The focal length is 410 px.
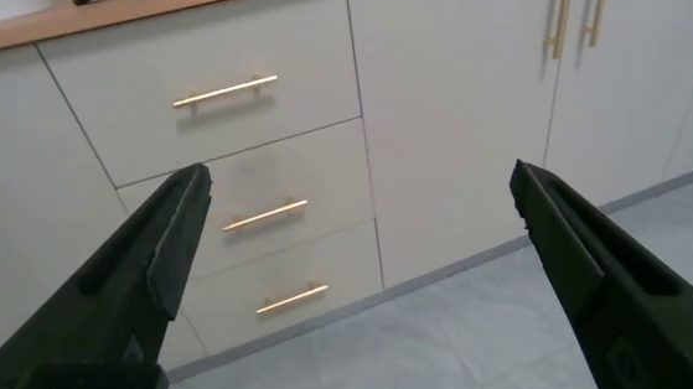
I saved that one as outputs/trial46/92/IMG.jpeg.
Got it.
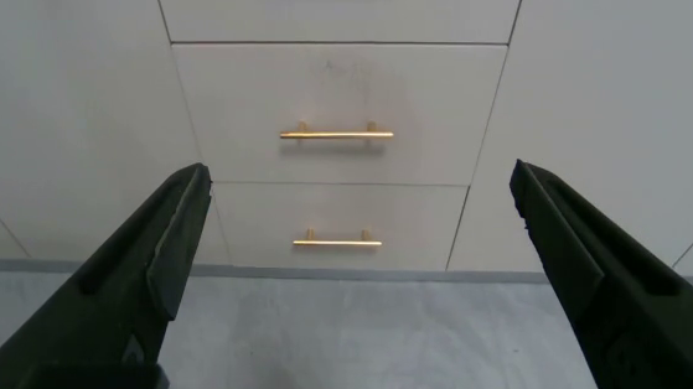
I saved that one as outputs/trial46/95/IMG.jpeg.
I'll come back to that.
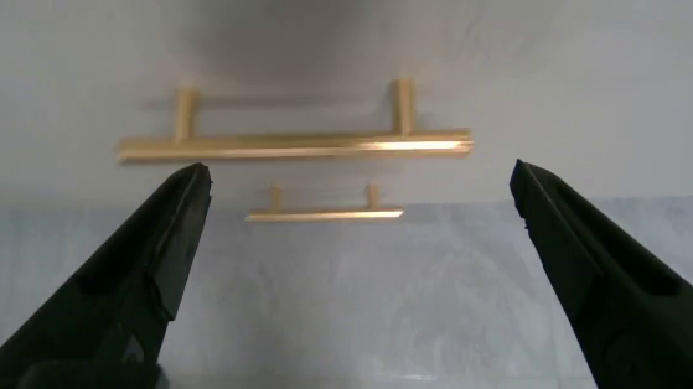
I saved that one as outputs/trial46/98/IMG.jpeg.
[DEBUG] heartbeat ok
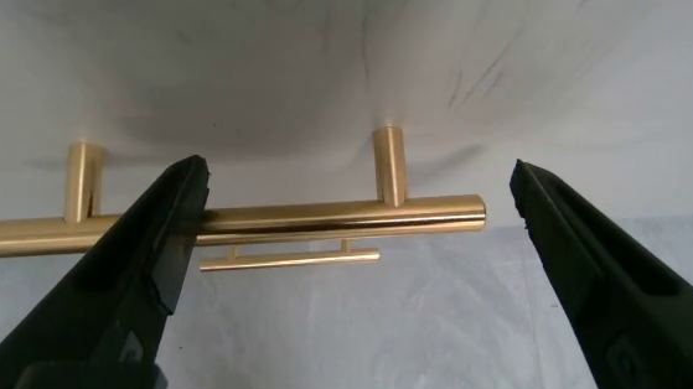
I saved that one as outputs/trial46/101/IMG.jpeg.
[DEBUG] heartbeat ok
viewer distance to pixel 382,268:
0.54 meters
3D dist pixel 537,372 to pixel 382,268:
0.24 meters
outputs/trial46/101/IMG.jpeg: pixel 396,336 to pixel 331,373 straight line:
0.09 meters
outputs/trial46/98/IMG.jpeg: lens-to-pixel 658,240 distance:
0.59 meters
